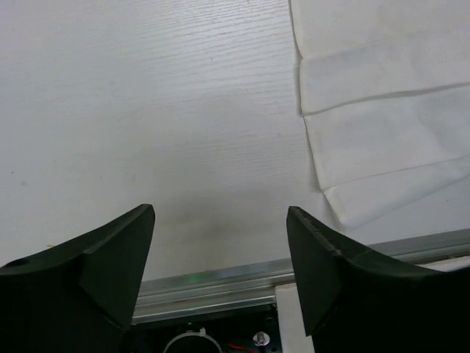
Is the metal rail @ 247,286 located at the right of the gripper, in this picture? Yep.
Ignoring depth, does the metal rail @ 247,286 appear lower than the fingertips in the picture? Yep.
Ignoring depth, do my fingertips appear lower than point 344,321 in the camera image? Nope.
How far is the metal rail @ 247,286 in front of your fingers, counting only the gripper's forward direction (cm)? It's 2.9 centimeters.
